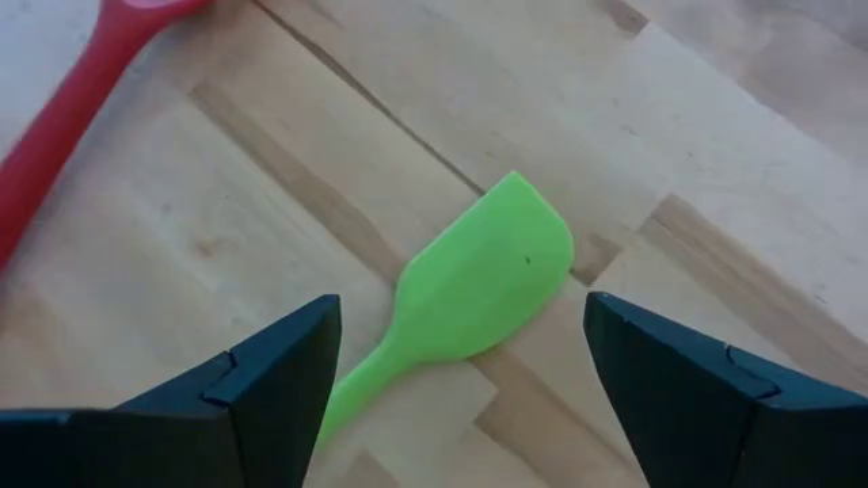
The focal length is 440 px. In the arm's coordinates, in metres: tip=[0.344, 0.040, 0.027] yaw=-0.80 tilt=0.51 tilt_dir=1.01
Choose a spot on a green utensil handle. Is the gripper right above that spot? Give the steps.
Green utensil handle: at (384, 365)
Where the gripper would land: (478, 312)
Offset right in the image: about -0.030 m
Offset up in the image: about -0.017 m
Image right, in the arm's axes = (cos(yaw), sin(yaw)) = (cos(-0.80), sin(-0.80)) = (0.697, -0.717)
Image up, in the arm's axes = (-sin(yaw), cos(yaw)) = (0.717, 0.697)
Move = offset right * image right + offset up * image up = -0.030 * (0.697, -0.717) + (-0.017) * (0.717, 0.697) = (-0.033, 0.010) m
Goal = tip + move = (0.344, 0.040) + (-0.033, 0.010) = (0.311, 0.050) m
Distance to move = sqrt((-0.033)^2 + 0.010^2) = 0.034 m
Lined up (within 0.02 m)? 0.034 >= 0.02, so no
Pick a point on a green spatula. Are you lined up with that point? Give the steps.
Green spatula: at (480, 279)
Where the gripper would land: (478, 312)
Offset right in the image: about 0.001 m
Offset up in the image: about 0.011 m
Image right, in the arm's axes = (cos(yaw), sin(yaw)) = (cos(-0.80), sin(-0.80)) = (0.697, -0.717)
Image up, in the arm's axes = (-sin(yaw), cos(yaw)) = (0.717, 0.697)
Move = offset right * image right + offset up * image up = 0.001 * (0.697, -0.717) + 0.011 * (0.717, 0.697) = (0.009, 0.007) m
Goal = tip + move = (0.344, 0.040) + (0.009, 0.007) = (0.353, 0.047) m
Distance to move = sqrt(0.009^2 + 0.007^2) = 0.011 m
Lined up (within 0.02 m)? 0.011 < 0.02, so yes
